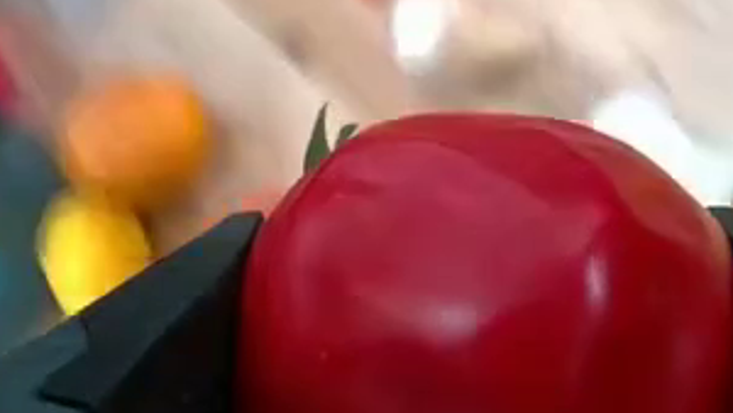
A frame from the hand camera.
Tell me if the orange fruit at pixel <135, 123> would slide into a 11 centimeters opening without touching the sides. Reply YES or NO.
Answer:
YES
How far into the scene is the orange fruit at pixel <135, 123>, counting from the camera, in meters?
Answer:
0.381 meters
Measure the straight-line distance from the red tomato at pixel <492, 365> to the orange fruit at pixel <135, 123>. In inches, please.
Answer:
13.4 inches
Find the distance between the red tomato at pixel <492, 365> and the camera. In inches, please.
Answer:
2.8 inches
